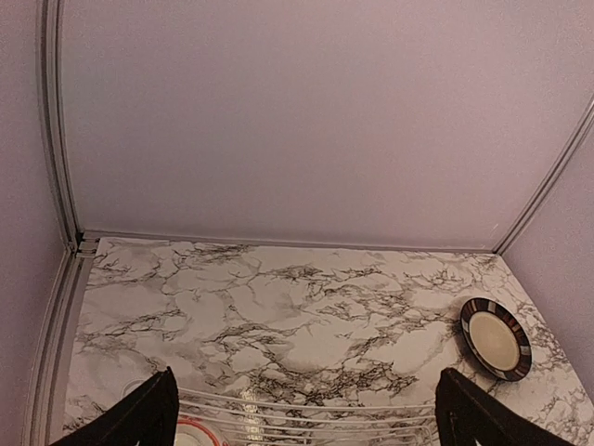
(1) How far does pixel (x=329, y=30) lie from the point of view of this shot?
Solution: 397 mm
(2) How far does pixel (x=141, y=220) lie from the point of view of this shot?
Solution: 545 mm
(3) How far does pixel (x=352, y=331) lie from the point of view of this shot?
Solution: 522 mm
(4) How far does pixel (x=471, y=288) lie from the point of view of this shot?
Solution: 712 mm
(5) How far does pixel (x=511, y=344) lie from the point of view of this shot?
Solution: 583 mm
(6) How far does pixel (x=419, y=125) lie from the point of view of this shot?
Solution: 543 mm
